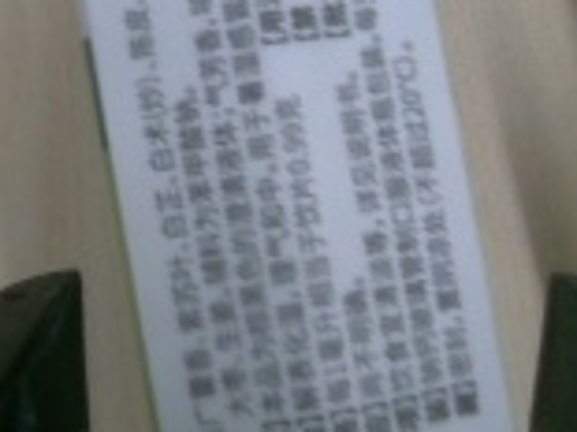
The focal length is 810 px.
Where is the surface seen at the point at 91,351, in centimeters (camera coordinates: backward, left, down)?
(-14.9, 3.7, 2.6)

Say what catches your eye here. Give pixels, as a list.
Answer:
- box (295,255)

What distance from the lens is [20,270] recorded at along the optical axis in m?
0.148

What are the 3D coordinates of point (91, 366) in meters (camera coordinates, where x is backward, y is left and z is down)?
(-0.149, 0.037, 0.028)

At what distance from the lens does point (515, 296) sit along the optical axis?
159mm

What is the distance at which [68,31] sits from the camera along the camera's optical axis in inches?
6.02

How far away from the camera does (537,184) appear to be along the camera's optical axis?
6.35 inches

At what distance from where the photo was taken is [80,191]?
0.151 metres

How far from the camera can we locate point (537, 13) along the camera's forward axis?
16.4cm

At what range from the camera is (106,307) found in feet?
0.491

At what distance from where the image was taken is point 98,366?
149mm
